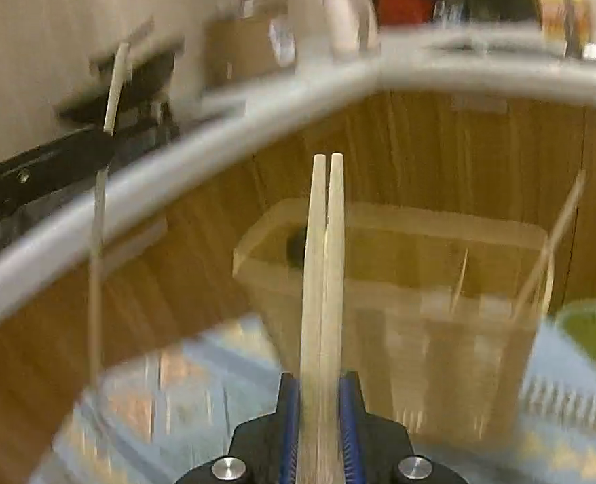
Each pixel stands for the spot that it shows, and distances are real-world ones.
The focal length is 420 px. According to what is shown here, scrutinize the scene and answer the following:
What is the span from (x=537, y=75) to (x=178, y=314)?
894 mm

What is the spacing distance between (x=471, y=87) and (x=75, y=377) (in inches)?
40.03

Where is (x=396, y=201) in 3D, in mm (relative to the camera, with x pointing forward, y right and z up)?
(1242, 297, 127)

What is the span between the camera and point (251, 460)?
3.07 inches

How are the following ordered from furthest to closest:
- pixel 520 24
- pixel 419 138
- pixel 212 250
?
pixel 520 24 → pixel 419 138 → pixel 212 250

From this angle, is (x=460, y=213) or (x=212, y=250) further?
(x=460, y=213)

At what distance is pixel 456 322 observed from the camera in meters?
0.198

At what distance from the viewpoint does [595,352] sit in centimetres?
92.0

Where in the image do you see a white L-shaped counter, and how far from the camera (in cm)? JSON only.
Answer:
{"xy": [255, 112], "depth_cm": 83.7}

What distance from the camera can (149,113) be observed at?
0.900 meters

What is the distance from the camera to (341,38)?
1196 mm

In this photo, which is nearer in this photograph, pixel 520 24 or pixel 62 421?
pixel 62 421

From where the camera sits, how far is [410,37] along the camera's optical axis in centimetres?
136.6

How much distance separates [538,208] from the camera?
925mm

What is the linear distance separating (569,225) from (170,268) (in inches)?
36.14

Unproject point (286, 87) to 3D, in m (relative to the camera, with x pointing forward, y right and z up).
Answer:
(1.003, -0.031, 0.390)

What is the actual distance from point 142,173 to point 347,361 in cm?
54.1

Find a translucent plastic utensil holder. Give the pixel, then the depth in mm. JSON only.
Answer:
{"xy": [391, 282], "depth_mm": 302}

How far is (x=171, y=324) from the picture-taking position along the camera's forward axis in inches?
29.44
